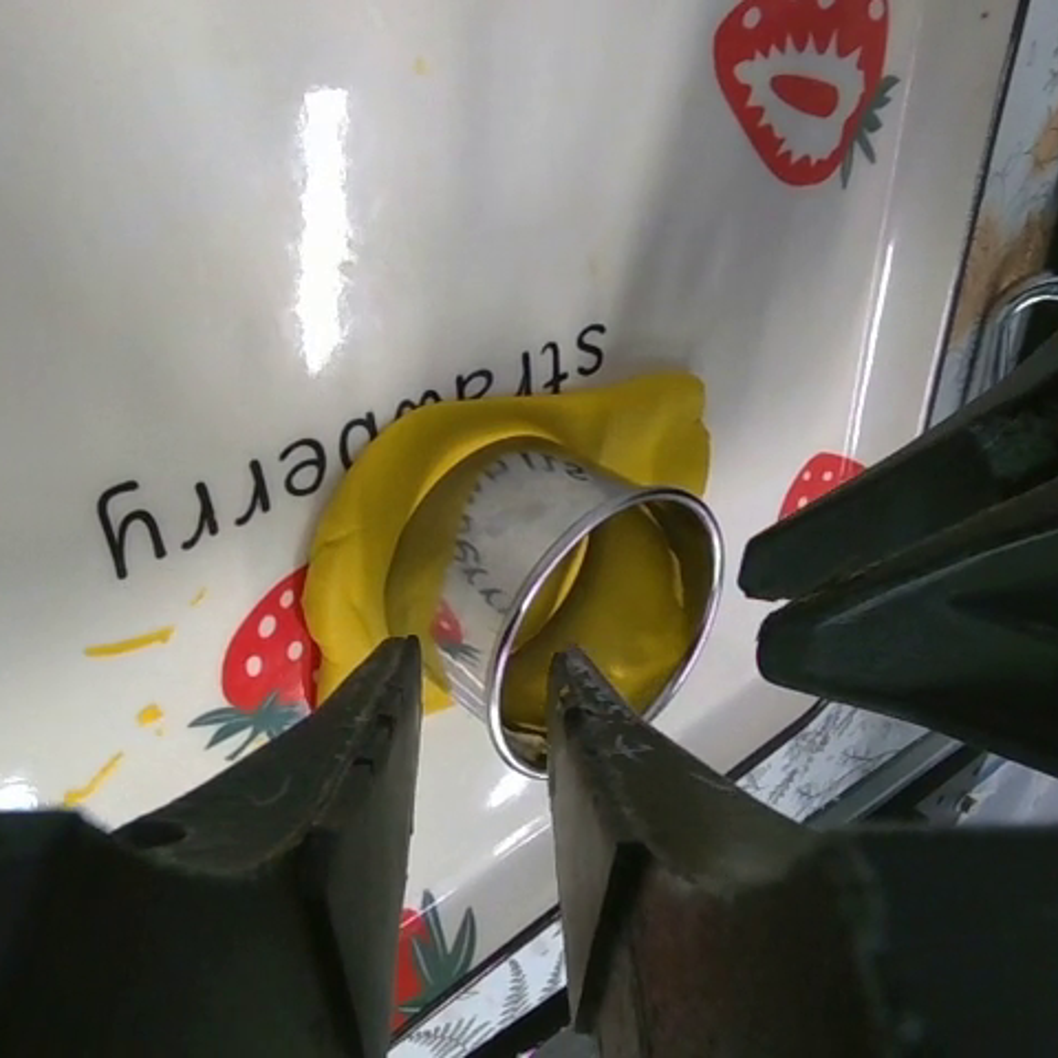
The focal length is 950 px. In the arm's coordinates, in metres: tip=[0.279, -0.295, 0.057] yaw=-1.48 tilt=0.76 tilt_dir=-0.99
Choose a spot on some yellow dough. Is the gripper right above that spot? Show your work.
Yellow dough: pixel (627, 424)
Going straight down, the gripper lands at: (349, 561)
Gap right in the image ≈ 0.071 m
Gap up in the image ≈ 0.008 m
Image right, in the arm's axes = (cos(yaw), sin(yaw)) = (cos(-1.48), sin(-1.48)) = (0.091, -0.996)
Image up, in the arm's axes = (-sin(yaw), cos(yaw)) = (0.996, 0.091)
Move = gap right × image right + gap up × image up = 0.071 × (0.091, -0.996) + 0.008 × (0.996, 0.091) = (0.014, -0.070) m
Goal = tip + move = (0.279, -0.295) + (0.014, -0.070) = (0.293, -0.365) m
Length of the move = √(0.014² + (-0.070)²) = 0.071 m
Lined up (within 0.02 m)? 0.071 ≥ 0.02, so no
